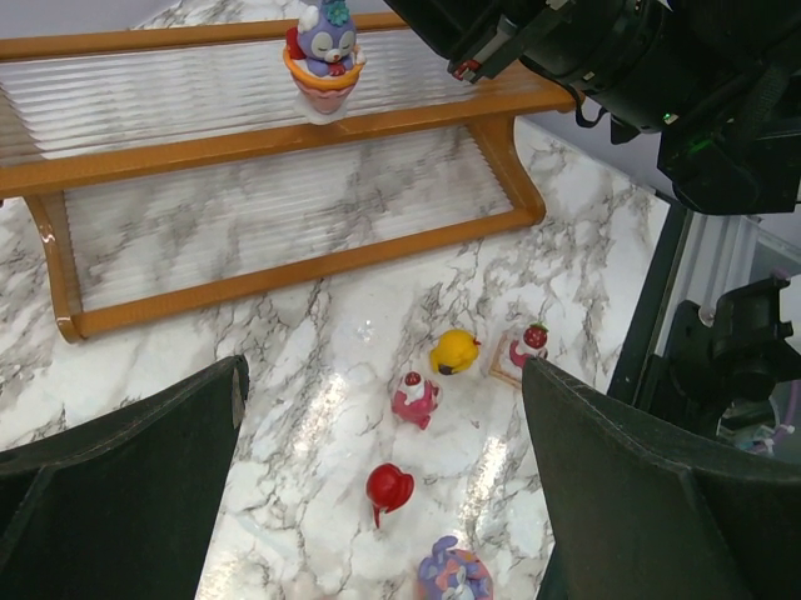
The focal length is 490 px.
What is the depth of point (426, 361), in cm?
48.6
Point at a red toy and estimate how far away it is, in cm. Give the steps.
Pixel: (391, 486)
Edge pixels: (370, 474), (399, 506)
Span in the image = sqrt((399 - 370)^2 + (506 - 474)^2) = 43 px
True span ≈ 3.2 cm
Depth = focal length * true span / span in the image = 490 * 3.2 / 43 = 36.5 cm
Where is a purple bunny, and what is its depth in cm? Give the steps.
Pixel: (327, 28)
Edge pixels: (297, 38), (354, 38)
Span in the image = 354 - 297 = 57 px
True span ≈ 3.5 cm
Depth = focal length * true span / span in the image = 490 * 3.5 / 57 = 30.1 cm
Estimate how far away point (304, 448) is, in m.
0.427
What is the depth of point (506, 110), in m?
0.437
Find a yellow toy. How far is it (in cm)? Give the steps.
Pixel: (454, 353)
Edge pixels: (439, 338), (467, 367)
Span in the image = sqrt((467 - 439)^2 + (367 - 338)^2) = 40 px
True span ≈ 3.7 cm
Depth = focal length * true span / span in the image = 490 * 3.7 / 40 = 45.3 cm
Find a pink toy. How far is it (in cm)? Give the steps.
Pixel: (418, 396)
Edge pixels: (396, 389), (434, 409)
Span in the image = sqrt((434 - 396)^2 + (409 - 389)^2) = 43 px
True span ≈ 3.6 cm
Depth = focal length * true span / span in the image = 490 * 3.6 / 43 = 41.0 cm
